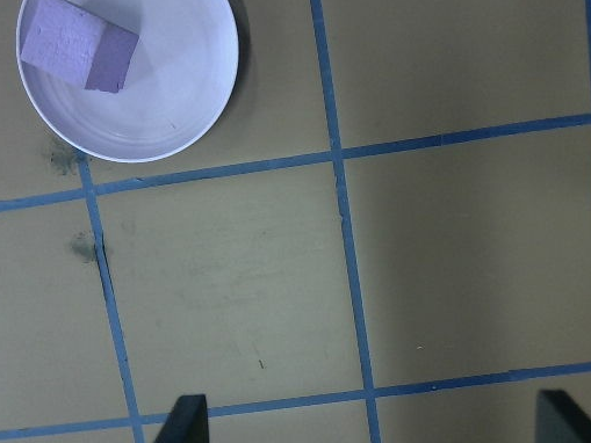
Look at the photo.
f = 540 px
measured depth of the spot at (103,423) = 56.9 centimeters
measured distance the spot at (123,49) to the spot at (33,220) = 19.3 centimeters
the spot at (123,49) depth value = 48.1 centimeters
depth reading for the spot at (174,220) = 52.6 centimeters
the spot at (33,220) depth estimate = 54.0 centimeters
